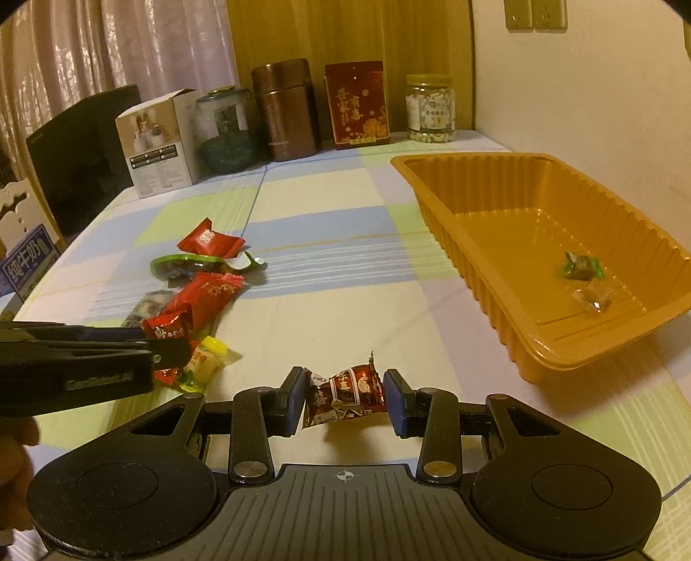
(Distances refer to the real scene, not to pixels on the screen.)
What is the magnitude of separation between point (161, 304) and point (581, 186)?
1.408 ft

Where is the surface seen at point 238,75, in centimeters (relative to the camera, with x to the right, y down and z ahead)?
(-21.4, -45.5, 51.9)

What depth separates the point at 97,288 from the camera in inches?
12.46

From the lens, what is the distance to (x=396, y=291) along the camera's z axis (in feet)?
0.83

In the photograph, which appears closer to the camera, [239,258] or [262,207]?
[239,258]

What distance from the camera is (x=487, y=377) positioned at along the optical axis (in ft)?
0.60

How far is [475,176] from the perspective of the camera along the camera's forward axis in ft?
1.03

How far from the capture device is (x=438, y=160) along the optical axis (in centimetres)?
30.6

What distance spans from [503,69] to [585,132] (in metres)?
0.25

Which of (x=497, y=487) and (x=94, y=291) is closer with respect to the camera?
(x=497, y=487)

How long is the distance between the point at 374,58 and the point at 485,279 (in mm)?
605

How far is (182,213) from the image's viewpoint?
1.463ft

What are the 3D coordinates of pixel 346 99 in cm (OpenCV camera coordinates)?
(0.5, -35.7, 50.3)

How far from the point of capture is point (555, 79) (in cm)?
32.3

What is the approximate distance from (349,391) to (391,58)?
66.7 cm

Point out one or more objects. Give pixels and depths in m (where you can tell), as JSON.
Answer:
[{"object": "red printed box", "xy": [358, 103], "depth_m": 0.509}, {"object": "dark glass jar", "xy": [227, 129]}, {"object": "brown metal canister", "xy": [284, 110], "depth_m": 0.502}, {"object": "white carton", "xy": [159, 143], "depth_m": 0.474}, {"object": "black box", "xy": [82, 156], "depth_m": 0.599}, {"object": "bench", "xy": [337, 302], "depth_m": 0.252}]

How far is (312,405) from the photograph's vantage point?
13.3 cm

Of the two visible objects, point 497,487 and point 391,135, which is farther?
point 391,135
